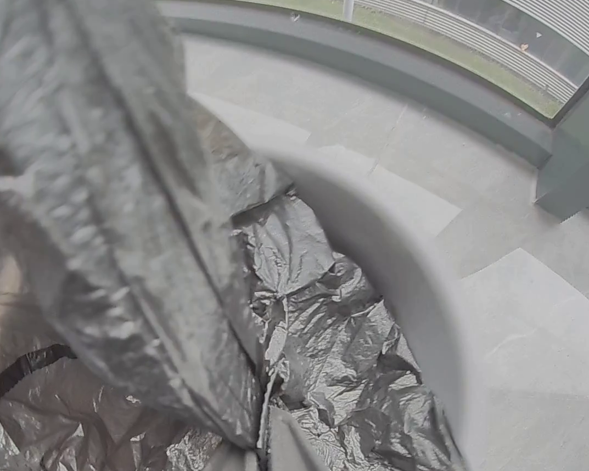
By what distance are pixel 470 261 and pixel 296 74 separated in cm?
43.2

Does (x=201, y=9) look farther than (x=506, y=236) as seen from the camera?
Yes

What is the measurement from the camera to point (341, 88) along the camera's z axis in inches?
19.18

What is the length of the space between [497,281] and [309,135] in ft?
1.150

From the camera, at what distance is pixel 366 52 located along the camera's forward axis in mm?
465

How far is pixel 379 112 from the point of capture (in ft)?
1.528

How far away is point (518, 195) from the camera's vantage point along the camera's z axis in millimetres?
410

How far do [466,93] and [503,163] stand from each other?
134 millimetres

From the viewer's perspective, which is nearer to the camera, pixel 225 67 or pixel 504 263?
pixel 504 263

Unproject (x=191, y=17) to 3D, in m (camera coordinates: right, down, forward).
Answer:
(-0.212, -0.493, 0.525)

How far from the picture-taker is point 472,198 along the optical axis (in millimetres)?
406

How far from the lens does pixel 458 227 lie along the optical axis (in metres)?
0.386

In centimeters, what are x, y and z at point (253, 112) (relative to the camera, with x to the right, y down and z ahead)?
(-6.5, -20.9, 46.1)

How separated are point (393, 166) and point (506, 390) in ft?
1.161

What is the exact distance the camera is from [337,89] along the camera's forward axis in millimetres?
486

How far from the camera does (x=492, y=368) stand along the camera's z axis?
0.312 m

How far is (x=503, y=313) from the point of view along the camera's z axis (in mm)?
340

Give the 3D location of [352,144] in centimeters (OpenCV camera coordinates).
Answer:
(9.1, -14.2, 43.7)

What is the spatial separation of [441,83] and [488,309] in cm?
36.8

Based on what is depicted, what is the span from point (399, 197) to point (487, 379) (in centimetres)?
27.3
